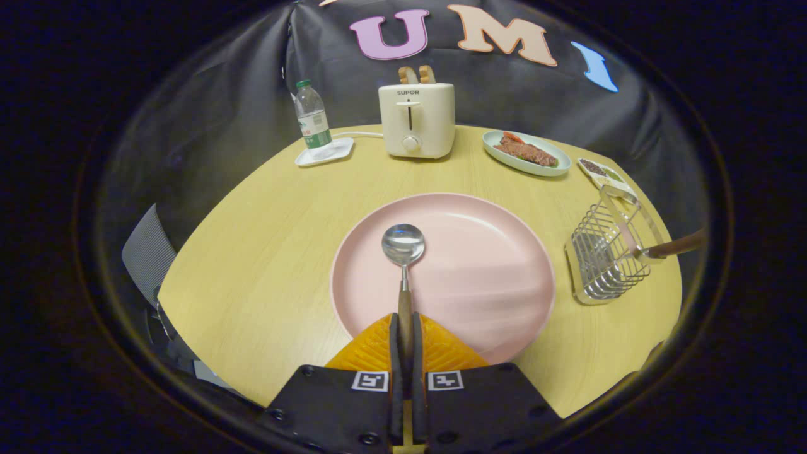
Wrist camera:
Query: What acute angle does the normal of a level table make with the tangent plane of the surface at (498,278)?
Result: 87°
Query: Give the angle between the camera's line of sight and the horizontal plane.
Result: 47°
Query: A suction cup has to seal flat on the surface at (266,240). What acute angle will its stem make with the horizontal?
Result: 90°
